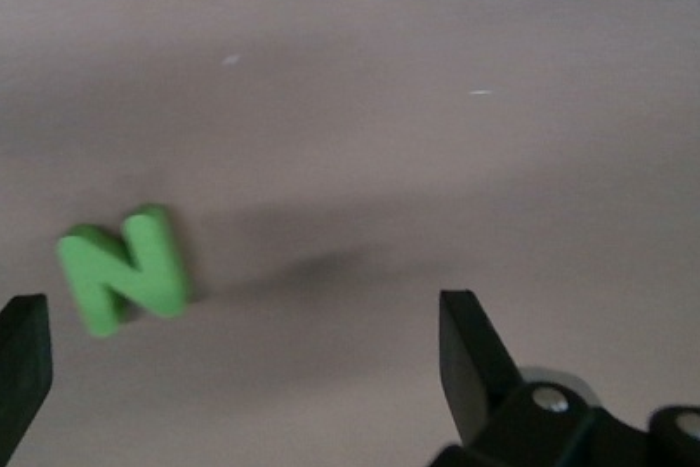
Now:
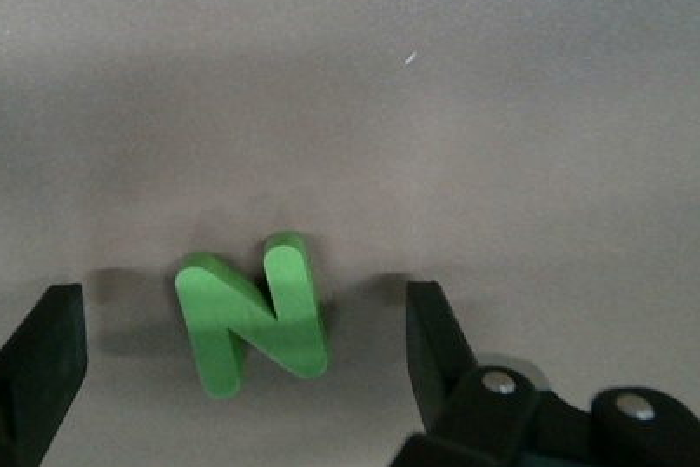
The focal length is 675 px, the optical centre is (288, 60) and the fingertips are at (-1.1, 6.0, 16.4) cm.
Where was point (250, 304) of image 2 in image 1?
[118, 262]
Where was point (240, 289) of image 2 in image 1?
[110, 251]
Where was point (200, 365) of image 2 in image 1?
[84, 313]
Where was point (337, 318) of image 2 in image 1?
[196, 267]
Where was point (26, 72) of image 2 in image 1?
out of view
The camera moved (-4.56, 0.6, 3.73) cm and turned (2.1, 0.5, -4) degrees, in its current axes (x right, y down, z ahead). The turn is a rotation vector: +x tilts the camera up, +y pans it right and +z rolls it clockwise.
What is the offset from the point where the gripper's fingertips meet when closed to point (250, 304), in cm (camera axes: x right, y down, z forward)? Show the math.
Same point in image 1: (118, 262)
Lens distortion: small
Without the rotation = (118, 262) rotated by (-2.1, -0.5, 4) degrees = (95, 277)
Parallax in x = 95 − 250 = -155 px
Pixels from centre = 95 − 288 = -193 px
Depth = (focal length × move right − pixels from centre × move ahead) / parallax = (675 × (-4.56) − (-193) × 3.73) / (-155) = (-3078 − (-719.89)) / (-155) = -2358.11 / (-155) = 15.2 cm
Right of the camera = (x − centre x) × depth / focal length = (250 − 288) × 15.2 / 675 = -0.9 cm
Down from the camera = (y − centre y) × depth / focal length = (304 − 60) × 15.2 / 675 = 5.5 cm
From the fingertips = (right, down, depth) − fingertips = (-0.9, 5.5, 15.2) − (-1.1, 6.0, 16.4) = (0.2, -0.5, -1.2) cm
If I closed now, would that point be between the fingertips? yes
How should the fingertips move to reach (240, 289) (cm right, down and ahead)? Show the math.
Same point in image 1: (110, 251)
Lens distortion: small
Without the rotation = (110, 251) rotated by (-2.1, -0.5, 4) degrees = (88, 265)
Parallax in x = 88 − 240 = -152 px
Pixels from centre = 88 − 288 = -200 px
Depth = (focal length × move right − pixels from centre × move ahead) / parallax = (675 × (-4.56) − (-200) × 3.73) / (-152) = (-3078 − (-746)) / (-152) = -2332 / (-152) = 15.3 cm
Right of the camera = (x − centre x) × depth / focal length = (240 − 288) × 15.3 / 675 = -1.1 cm
Down from the camera = (y − centre y) × depth / focal length = (289 − 60) × 15.3 / 675 = 5.2 cm
From the fingertips = (right, down, depth) − fingertips = (-1.1, 5.2, 15.3) − (-1.1, 6.0, 16.4) = (0.0, -0.8, -1.1) cm
If I closed now, would that point be between the fingertips? yes
